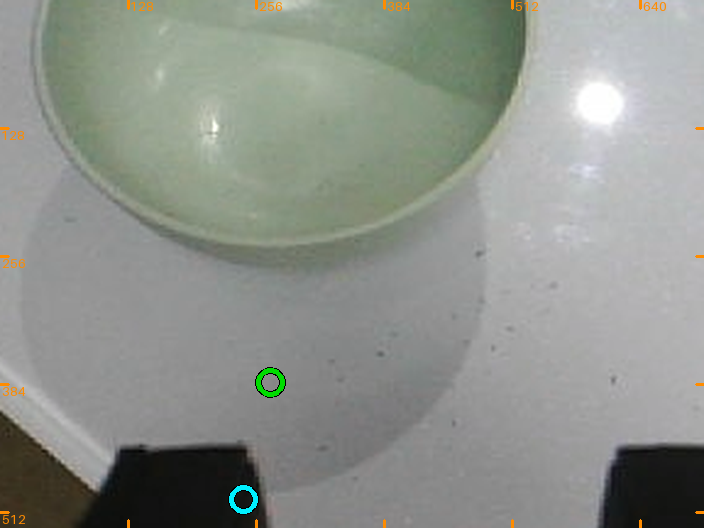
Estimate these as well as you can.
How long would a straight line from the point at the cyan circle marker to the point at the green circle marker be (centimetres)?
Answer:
23.6 centimeters
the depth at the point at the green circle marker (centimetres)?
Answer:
34.4 centimeters
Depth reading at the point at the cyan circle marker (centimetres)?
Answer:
10.8 centimeters
